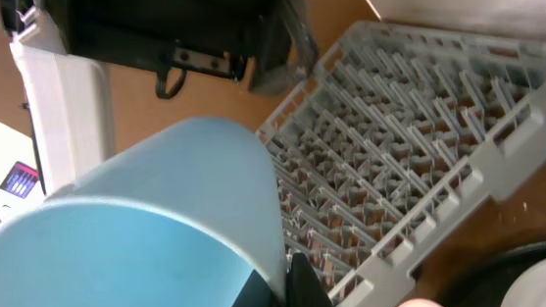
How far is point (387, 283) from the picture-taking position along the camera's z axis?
403 millimetres

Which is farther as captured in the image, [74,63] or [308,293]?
[74,63]

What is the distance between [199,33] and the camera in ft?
0.65

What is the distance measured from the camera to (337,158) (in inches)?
25.09

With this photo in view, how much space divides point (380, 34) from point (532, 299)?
545 mm

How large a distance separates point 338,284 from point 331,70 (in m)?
0.52

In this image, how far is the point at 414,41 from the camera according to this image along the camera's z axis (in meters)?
0.59

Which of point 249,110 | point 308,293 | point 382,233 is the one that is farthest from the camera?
point 249,110

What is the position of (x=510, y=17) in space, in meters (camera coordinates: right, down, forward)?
(0.379, -0.218, 0.490)

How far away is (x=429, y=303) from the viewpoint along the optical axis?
31.7 cm

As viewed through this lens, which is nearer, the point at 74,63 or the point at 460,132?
the point at 74,63

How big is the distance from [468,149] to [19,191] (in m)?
2.76

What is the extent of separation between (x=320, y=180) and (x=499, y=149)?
329 millimetres

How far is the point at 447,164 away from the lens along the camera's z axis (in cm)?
46.1

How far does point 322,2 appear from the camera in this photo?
798mm

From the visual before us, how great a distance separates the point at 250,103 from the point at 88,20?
705 millimetres

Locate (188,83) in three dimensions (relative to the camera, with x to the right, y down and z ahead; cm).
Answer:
(-21.3, -17.7, 81.4)

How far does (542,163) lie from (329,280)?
0.34m

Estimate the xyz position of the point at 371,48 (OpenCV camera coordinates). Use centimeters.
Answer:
(22.2, -23.7, 71.1)

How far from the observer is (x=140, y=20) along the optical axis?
18.3cm

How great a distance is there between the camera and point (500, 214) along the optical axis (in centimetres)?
39.2

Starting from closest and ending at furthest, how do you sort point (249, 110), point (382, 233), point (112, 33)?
point (112, 33) < point (382, 233) < point (249, 110)
